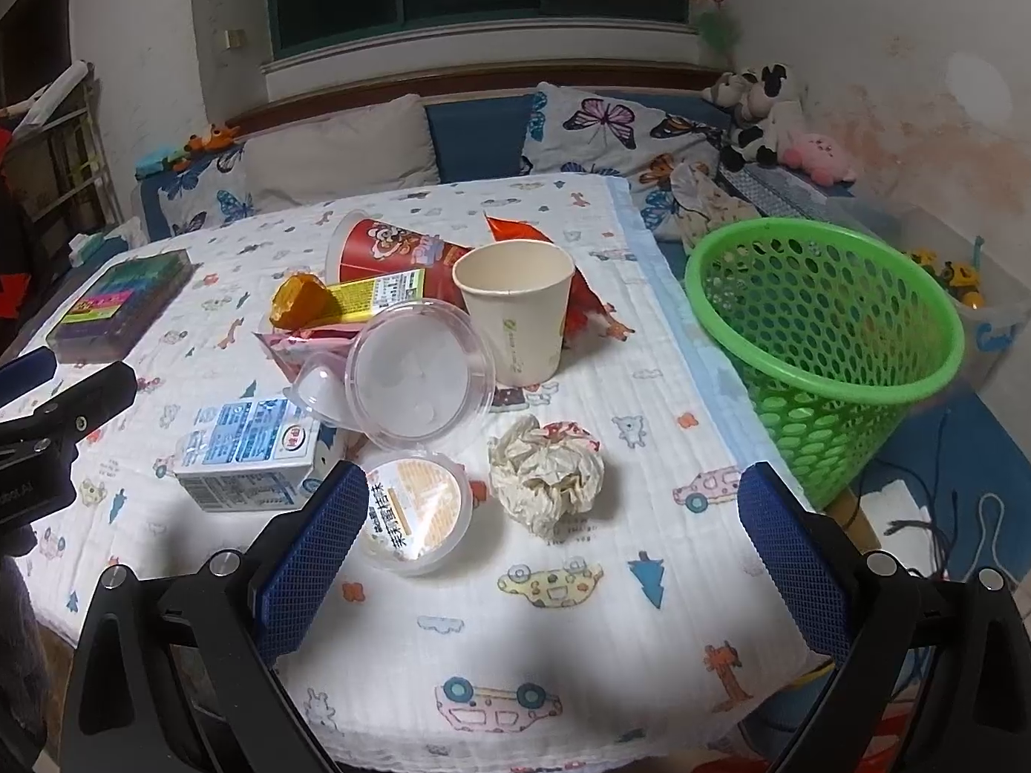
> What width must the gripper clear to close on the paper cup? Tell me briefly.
About 2.5 in.
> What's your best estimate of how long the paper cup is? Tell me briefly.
3.8 in, roughly.
